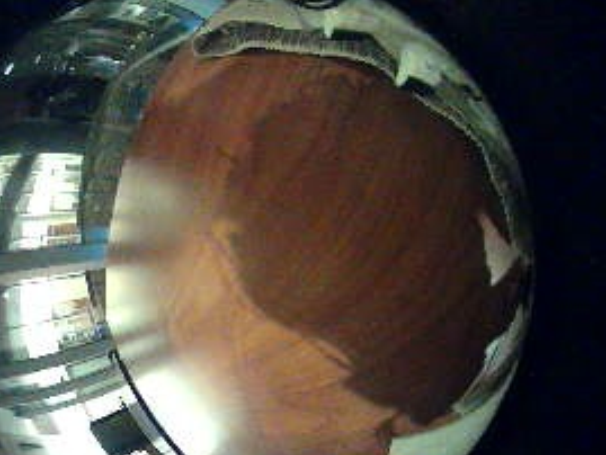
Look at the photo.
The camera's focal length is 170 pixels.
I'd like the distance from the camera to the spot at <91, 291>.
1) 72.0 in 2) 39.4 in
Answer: 2)
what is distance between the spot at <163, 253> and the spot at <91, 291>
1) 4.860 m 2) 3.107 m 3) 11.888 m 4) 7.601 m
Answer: 2)
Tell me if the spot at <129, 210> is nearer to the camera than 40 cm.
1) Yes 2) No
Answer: 1)
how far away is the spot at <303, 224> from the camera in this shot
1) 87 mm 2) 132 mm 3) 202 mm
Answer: 1)
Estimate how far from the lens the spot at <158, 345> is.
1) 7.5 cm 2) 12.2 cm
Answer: 2)
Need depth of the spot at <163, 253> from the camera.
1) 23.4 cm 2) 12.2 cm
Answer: 2)
